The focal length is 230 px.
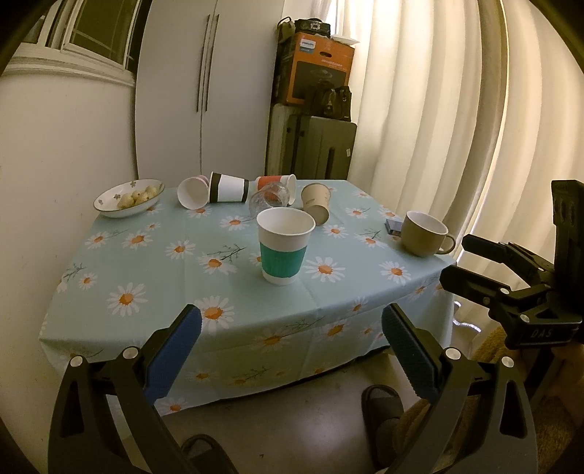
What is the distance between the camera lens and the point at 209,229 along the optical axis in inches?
16.51

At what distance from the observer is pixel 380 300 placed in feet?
1.107

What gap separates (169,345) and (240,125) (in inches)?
66.50

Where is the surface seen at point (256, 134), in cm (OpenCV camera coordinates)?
(-27.7, -82.4, 154.2)

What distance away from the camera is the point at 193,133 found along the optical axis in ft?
4.446

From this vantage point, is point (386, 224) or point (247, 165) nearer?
point (386, 224)

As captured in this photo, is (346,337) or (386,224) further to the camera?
(386,224)

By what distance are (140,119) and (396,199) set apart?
1742 millimetres

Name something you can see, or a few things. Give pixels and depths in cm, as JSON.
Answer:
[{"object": "table", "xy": [153, 263], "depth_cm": 31.6}]

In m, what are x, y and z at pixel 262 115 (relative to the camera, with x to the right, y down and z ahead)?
(-0.225, -0.961, 1.472)

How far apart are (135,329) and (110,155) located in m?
1.217

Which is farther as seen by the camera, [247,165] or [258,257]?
[247,165]

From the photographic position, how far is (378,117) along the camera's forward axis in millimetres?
1121

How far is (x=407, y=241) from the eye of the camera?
1.378ft

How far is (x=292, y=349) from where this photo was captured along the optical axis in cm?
31.7

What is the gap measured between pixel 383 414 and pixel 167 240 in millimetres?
657

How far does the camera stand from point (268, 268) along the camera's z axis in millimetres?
304

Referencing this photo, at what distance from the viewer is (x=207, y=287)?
11.61 inches
